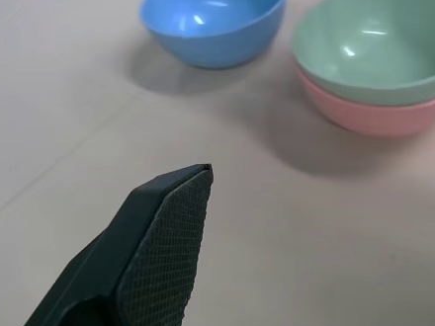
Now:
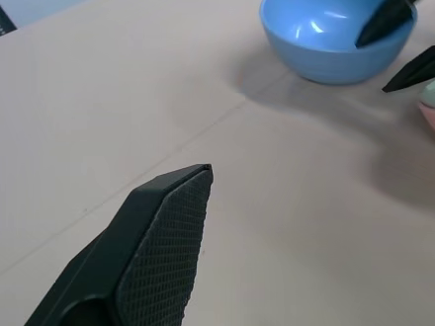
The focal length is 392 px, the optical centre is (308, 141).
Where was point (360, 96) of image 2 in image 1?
[249, 76]
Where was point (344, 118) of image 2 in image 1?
[236, 98]
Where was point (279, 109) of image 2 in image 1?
[173, 97]
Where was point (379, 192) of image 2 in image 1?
[271, 160]
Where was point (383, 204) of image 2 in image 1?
[275, 170]
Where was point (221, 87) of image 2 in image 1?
[113, 82]
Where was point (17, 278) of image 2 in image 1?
out of view
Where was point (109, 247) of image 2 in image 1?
on the gripper
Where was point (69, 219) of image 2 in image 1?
out of view
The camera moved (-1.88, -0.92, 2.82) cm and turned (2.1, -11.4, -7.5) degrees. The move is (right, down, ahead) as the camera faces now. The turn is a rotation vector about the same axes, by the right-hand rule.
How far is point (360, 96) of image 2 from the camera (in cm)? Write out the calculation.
In image 1: (249, 76)
Lens distortion: small
Corrected for the turn = (249, 76) rotated by (-2.1, 11.4, 7.5) degrees = (335, 89)
Shift in x = 335 − 360 = -25 px
Pixels from centre = 335 − 308 = 27 px
Depth = (focal length × move right − pixels from centre × move ahead) / shift = (392 × (-1.88) − 27 × 2.82) / (-25) = (-736.96 − 76.14) / (-25) = -813.1 / (-25) = 32.5 cm
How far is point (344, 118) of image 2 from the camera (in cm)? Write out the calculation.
In image 1: (236, 98)
Lens distortion: small
Corrected for the turn = (236, 98) rotated by (-2.1, 11.4, 7.5) degrees = (320, 109)
Shift in x = 320 − 344 = -24 px
Pixels from centre = 320 − 308 = 12 px
Depth = (focal length × move right − pixels from centre × move ahead) / shift = (392 × (-1.88) − 12 × 2.82) / (-24) = (-736.96 − 33.84) / (-24) = -770.8 / (-24) = 32.1 cm
